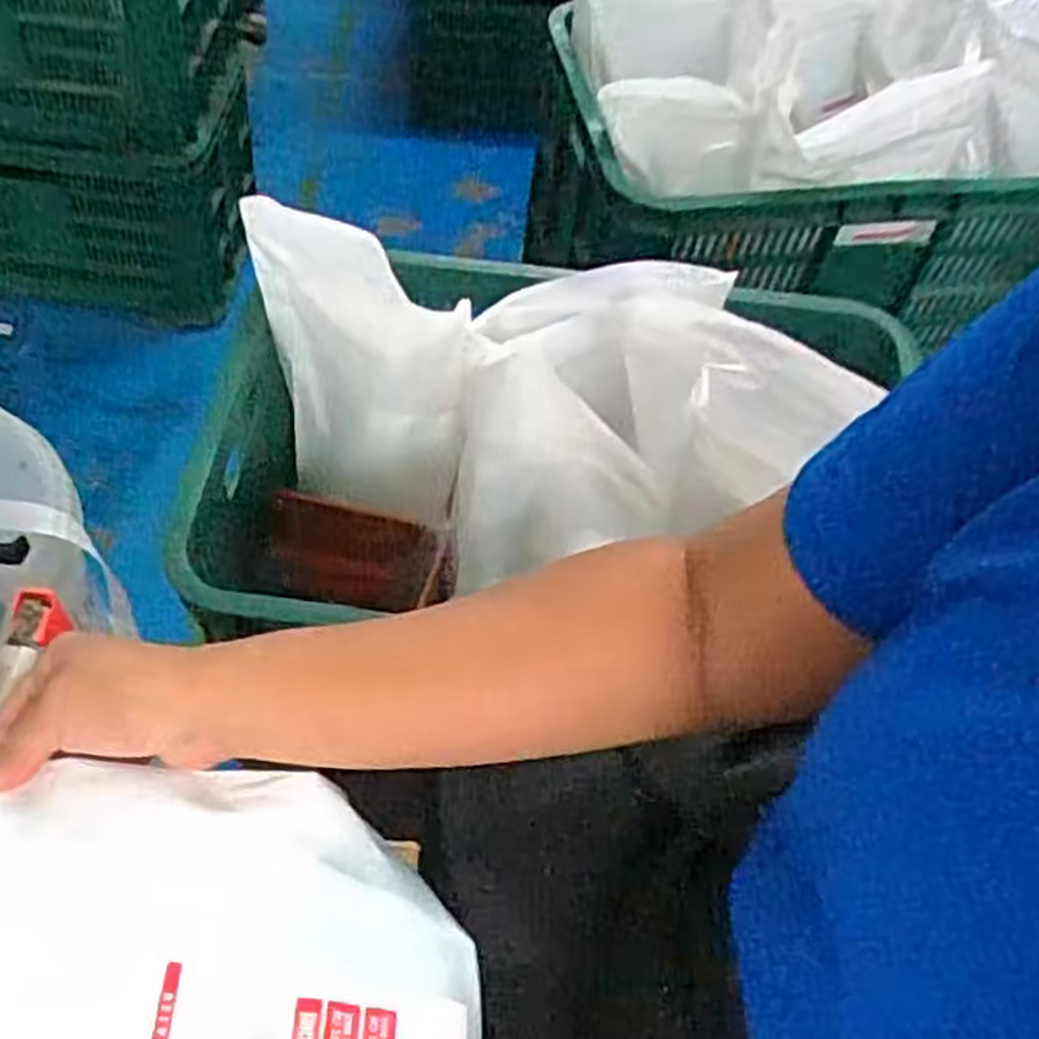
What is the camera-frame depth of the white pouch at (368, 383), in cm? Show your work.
Opposite edges: (244, 201), (444, 528)
True span across the line of sight ≈ 30.3 cm
Span in the image = √((444 − 244)² + (528 − 201)²) = 383 px
Focal length ≈ 950 px
Depth = focal length × true span / span in the image = 950 × 30.3 / 383 = 75.2 cm
